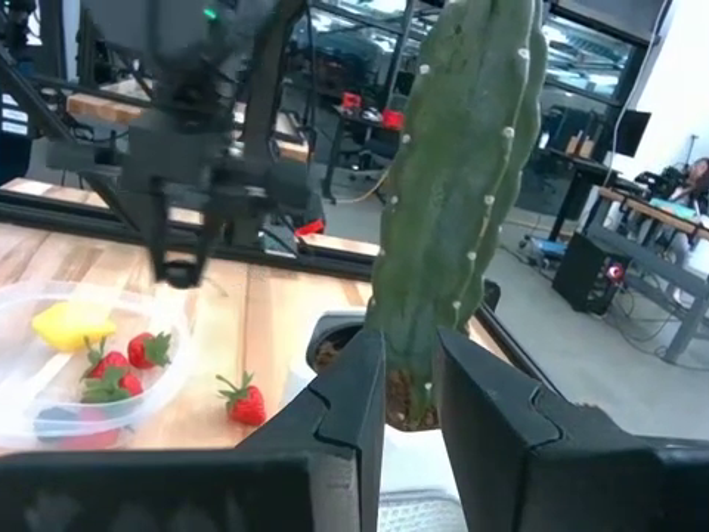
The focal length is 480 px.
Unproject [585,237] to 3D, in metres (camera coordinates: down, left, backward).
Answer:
(-0.211, -1.699, -3.454)

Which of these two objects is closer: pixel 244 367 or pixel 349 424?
pixel 349 424

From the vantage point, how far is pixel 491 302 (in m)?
0.77

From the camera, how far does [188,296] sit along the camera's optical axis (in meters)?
0.58

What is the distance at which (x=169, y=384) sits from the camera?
367 millimetres

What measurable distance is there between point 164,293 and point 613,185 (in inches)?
148.58

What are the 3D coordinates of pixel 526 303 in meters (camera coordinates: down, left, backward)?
(0.262, -1.201, -3.305)

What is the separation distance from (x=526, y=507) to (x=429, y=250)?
0.17 metres

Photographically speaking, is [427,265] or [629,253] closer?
[427,265]

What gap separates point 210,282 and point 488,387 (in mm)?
584

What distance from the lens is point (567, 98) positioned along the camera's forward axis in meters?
4.71

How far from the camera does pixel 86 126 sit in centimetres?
160.6

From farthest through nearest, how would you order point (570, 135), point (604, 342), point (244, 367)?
point (570, 135)
point (604, 342)
point (244, 367)

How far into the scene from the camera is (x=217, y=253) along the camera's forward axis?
0.69 metres

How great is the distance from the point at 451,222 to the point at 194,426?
28.8cm

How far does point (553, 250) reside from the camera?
4.20m

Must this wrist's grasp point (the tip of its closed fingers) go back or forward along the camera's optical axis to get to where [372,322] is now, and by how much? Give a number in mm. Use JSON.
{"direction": "forward", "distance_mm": 147}

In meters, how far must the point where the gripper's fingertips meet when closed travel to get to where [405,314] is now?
0.13

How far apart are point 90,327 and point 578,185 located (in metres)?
4.75

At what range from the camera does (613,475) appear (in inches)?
1.73

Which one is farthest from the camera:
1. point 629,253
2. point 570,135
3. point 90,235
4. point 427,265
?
point 570,135

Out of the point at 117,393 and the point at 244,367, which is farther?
the point at 244,367

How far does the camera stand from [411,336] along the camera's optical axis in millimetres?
242

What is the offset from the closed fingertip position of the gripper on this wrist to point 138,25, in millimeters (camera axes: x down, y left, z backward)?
(-150, 134, -160)

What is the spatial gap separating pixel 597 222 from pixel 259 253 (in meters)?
3.54

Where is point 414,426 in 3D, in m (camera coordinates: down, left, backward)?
(0.084, -0.032, -0.252)

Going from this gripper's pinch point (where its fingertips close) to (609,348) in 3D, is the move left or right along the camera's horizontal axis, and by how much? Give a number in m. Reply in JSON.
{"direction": "right", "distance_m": 1.590}
